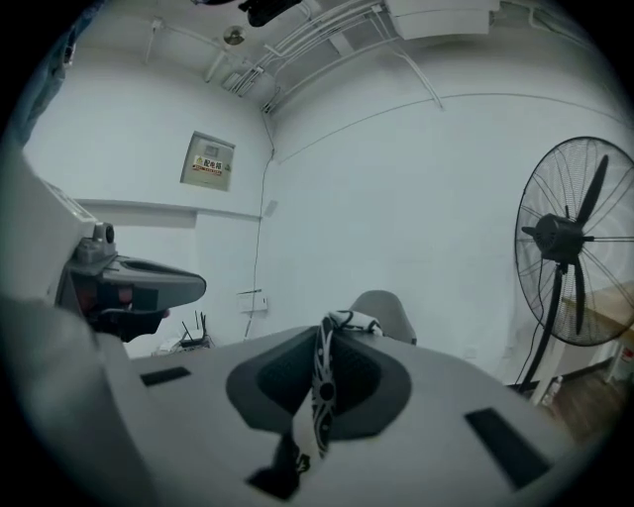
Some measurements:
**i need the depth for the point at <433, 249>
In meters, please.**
The point at <433, 249> has a depth from the camera of 0.787 m.

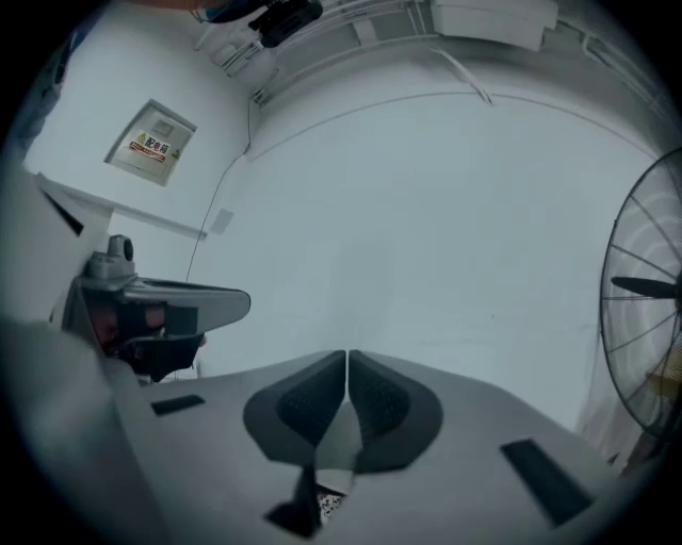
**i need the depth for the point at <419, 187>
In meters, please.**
The point at <419, 187> has a depth from the camera of 0.531 m.

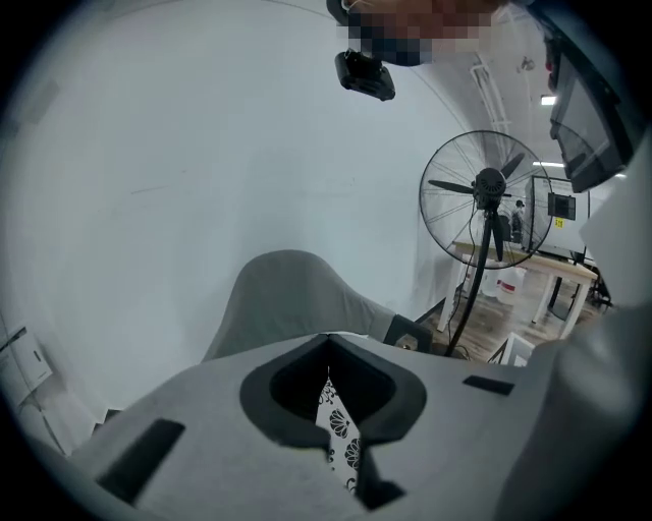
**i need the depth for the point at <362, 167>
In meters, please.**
The point at <362, 167> has a depth from the camera of 0.599 m.

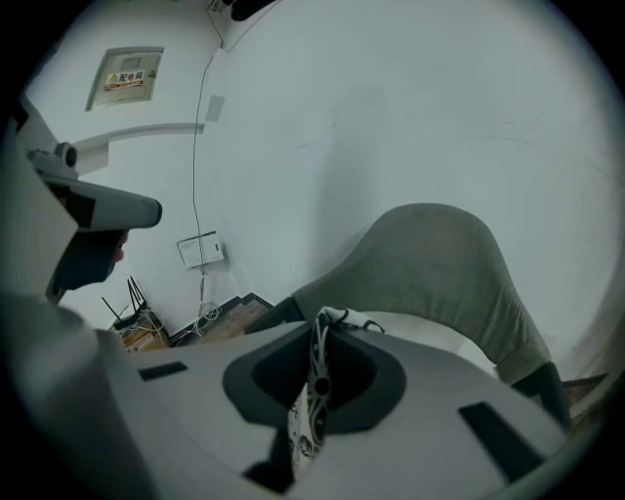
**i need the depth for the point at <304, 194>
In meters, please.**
The point at <304, 194> has a depth from the camera of 0.558 m.

